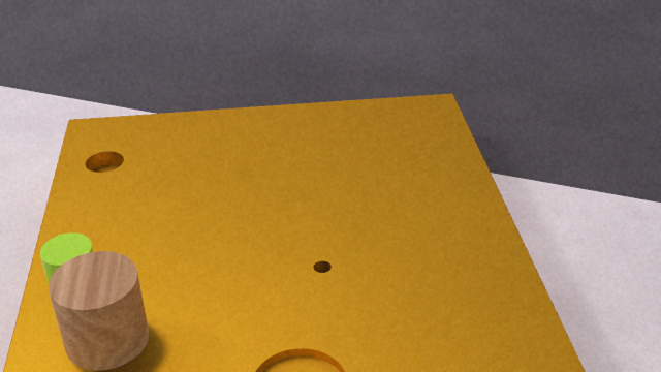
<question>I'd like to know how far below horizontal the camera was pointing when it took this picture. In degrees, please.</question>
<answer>about 36 degrees</answer>
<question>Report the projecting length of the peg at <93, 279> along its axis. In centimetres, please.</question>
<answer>about 2 cm</answer>
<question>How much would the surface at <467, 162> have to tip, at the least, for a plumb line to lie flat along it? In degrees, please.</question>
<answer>about 90 degrees</answer>
